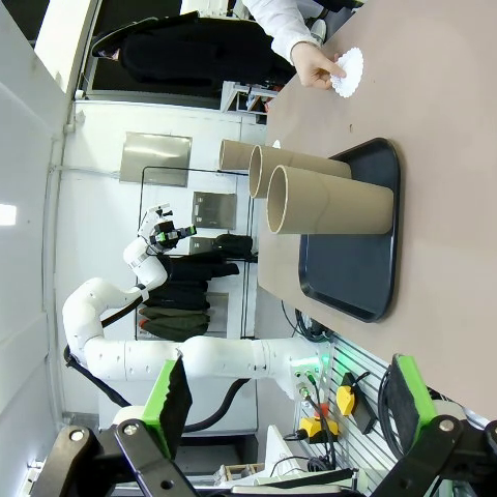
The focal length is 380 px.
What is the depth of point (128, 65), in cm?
218.1
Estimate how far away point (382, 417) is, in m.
0.709
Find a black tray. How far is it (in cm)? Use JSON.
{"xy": [346, 269], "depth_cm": 61.5}
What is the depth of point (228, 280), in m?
4.249
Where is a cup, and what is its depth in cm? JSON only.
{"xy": [310, 202], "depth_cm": 43.2}
